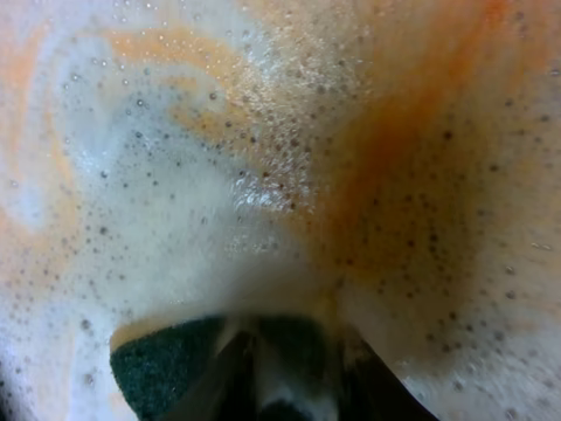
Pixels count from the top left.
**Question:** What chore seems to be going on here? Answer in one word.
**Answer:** Cleaning

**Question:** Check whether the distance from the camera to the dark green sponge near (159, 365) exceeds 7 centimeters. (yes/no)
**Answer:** Yes

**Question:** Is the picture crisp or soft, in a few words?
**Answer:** Soft and somewhat blurry

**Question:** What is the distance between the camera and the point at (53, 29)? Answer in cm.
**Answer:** 8.6 centimeters

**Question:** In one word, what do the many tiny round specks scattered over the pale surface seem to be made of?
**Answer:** Bubbles

